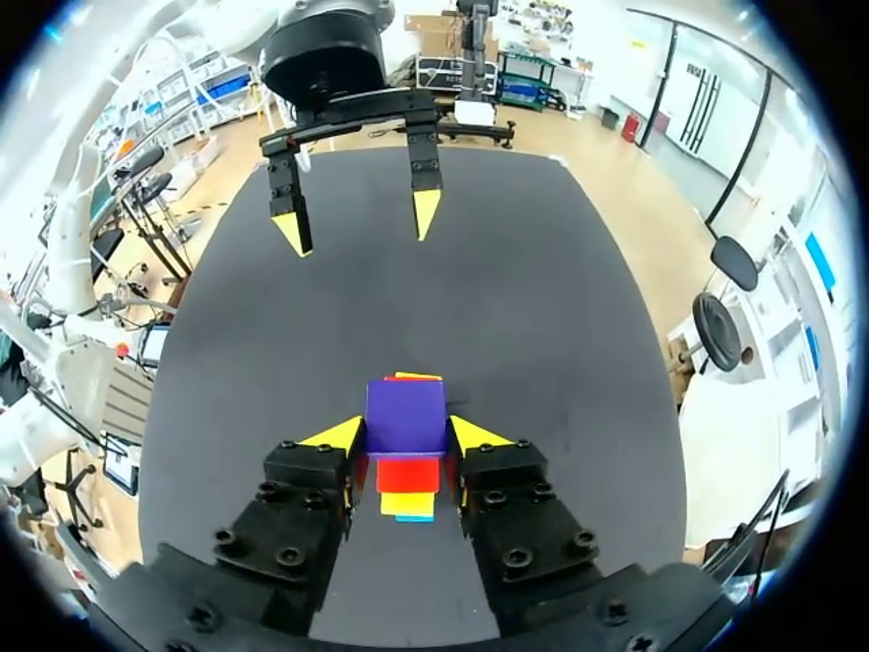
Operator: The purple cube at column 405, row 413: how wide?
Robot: 3cm
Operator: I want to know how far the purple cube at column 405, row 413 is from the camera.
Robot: 10cm
